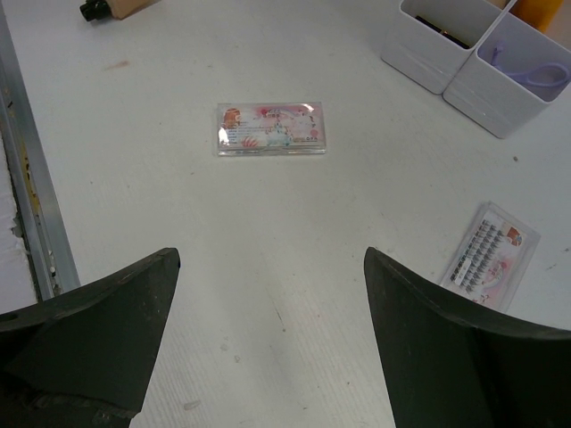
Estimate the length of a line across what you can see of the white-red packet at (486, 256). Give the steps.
Physical size ≈ 6.9 cm
Edge pixels: (461, 241), (521, 276)
Size in pixels = sqrt((521 - 461)^2 + (276 - 241)^2) = 69 px
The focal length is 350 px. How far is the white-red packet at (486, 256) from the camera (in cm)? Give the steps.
Distance from the camera = focal length * physical size / size in pixels = 350 * 6.9 / 69 = 35.0 cm
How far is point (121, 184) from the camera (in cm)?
36.0
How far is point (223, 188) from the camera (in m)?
0.365
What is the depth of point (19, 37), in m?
0.416
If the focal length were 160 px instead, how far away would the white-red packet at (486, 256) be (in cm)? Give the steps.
Distance from the camera = focal length * physical size / size in pixels = 160 * 6.9 / 69 = 16.0 cm
